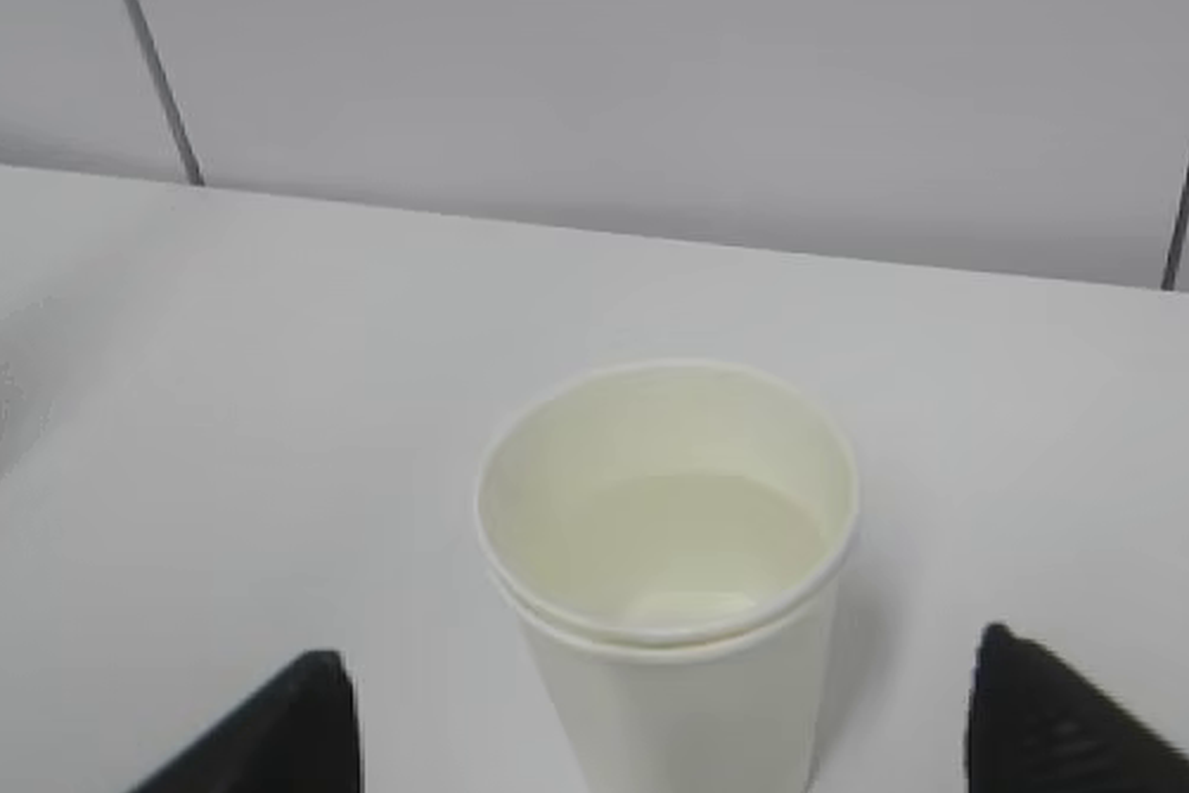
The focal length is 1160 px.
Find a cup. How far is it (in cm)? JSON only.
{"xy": [671, 503], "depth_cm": 26.1}
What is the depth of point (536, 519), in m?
0.241
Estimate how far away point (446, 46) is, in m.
0.440
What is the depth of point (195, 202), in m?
0.507
